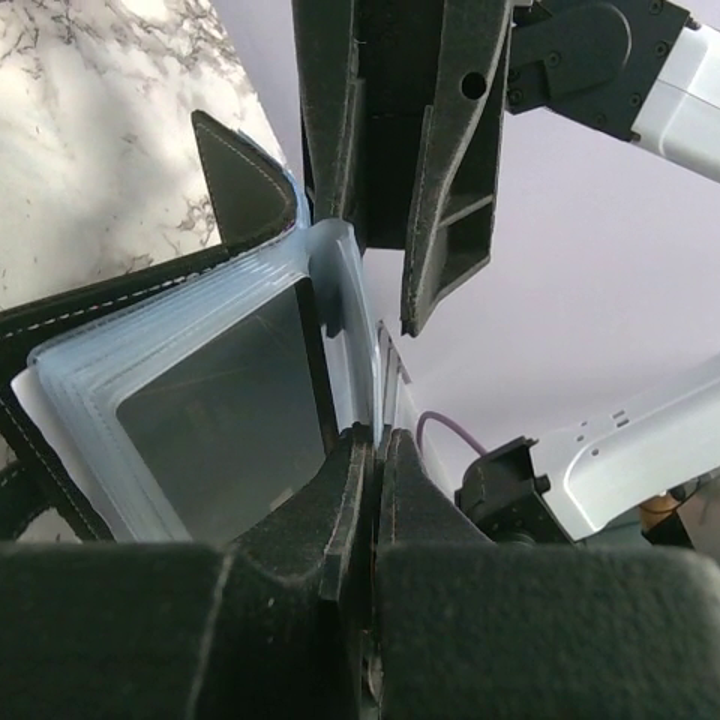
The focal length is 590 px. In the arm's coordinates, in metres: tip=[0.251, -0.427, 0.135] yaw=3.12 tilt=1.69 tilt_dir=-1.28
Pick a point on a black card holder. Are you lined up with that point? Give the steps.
Black card holder: at (17, 486)
Going straight down, the gripper lands at: (9, 561)
Error right in the picture ≈ -0.015 m
Error up in the picture ≈ 0.013 m
Picture right, in the arm's axes = (cos(yaw), sin(yaw)) = (cos(3.12), sin(3.12)) = (-1.000, 0.022)
Picture up, in the arm's axes = (-sin(yaw), cos(yaw)) = (-0.022, -1.000)
Move = error right * picture right + error up * picture up = -0.015 * (-1.000, 0.022) + 0.013 * (-0.022, -1.000) = (0.015, -0.013) m
New position = tip + move = (0.251, -0.427) + (0.015, -0.013) = (0.266, -0.440) m
Distance to move = sqrt(0.015^2 + (-0.013)^2) = 0.01985 m
Lined up (within 0.02 m)? 0.01985 < 0.02, so yes
